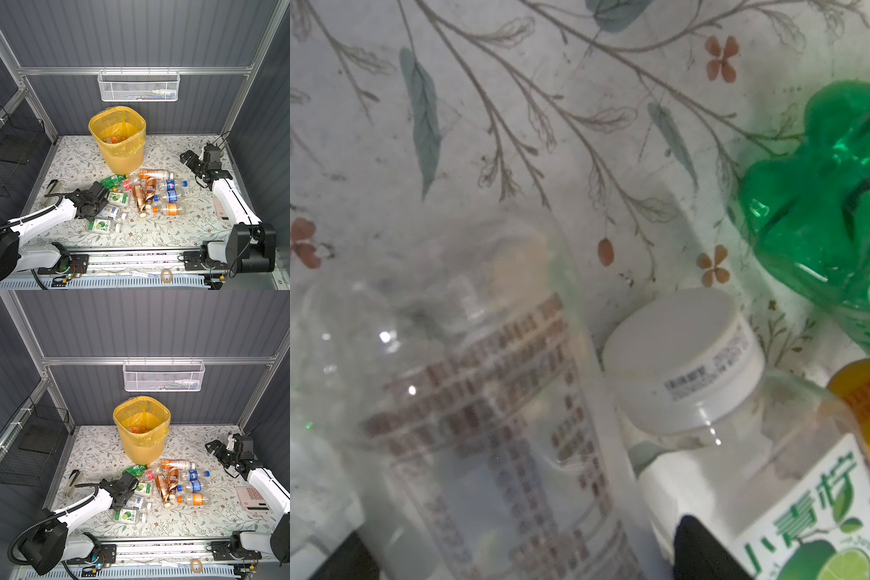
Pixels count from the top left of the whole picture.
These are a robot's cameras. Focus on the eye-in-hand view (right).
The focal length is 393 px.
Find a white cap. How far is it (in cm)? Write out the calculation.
Position in the image: (685, 361)
Edge pixels: (616, 401), (750, 324)
Size in the image = √((750 − 616)² + (401 − 324)²) = 155 px
Physical size ≈ 3.8 cm
Distance = focal length × physical size ÷ size in the image = 393 × 3.8 ÷ 155 = 9.6 cm
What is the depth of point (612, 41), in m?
0.117
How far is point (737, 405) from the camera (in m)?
0.097
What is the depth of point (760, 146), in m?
0.136
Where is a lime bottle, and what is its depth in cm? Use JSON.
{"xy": [812, 541], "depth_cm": 11.5}
